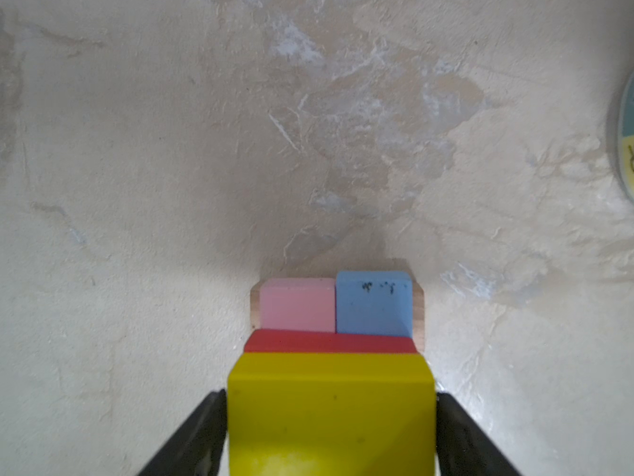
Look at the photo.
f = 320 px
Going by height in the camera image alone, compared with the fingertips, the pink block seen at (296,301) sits higher.
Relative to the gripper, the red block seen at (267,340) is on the left.
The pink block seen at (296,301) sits 3.4 cm from the gripper's fingertips.
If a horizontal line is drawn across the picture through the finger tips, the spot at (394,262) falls above it.
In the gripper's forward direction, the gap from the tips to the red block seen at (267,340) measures 1.9 cm.
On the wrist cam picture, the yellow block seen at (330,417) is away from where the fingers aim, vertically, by 0.5 cm down.
